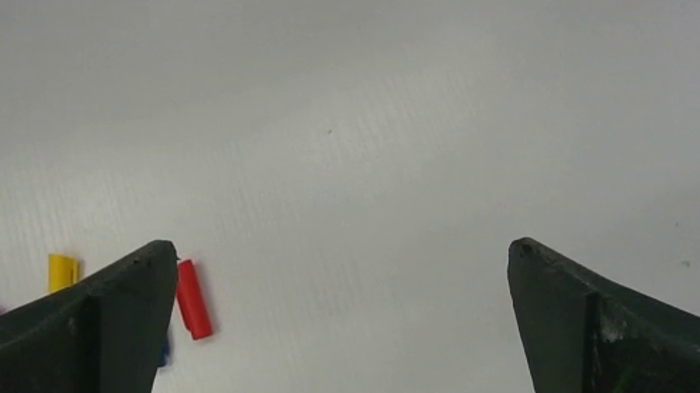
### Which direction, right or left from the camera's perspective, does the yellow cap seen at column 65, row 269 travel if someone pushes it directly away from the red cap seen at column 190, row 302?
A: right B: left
B

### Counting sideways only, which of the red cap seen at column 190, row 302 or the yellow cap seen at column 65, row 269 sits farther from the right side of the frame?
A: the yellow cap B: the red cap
A

